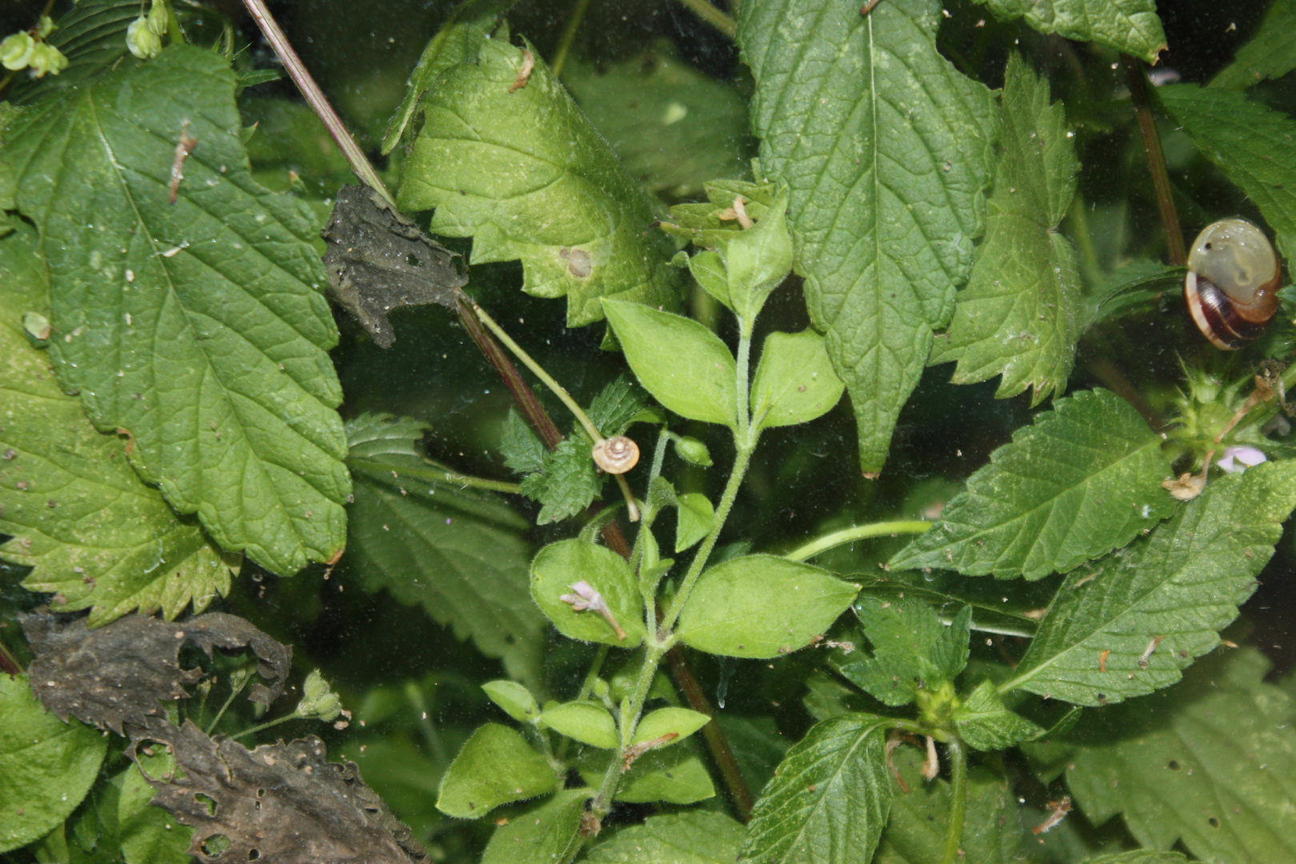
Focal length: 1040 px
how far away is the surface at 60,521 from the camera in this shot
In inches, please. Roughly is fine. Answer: Roughly 6 inches
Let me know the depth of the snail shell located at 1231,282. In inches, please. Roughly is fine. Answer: Roughly 7 inches
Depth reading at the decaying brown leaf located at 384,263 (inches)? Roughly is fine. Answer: Roughly 6 inches
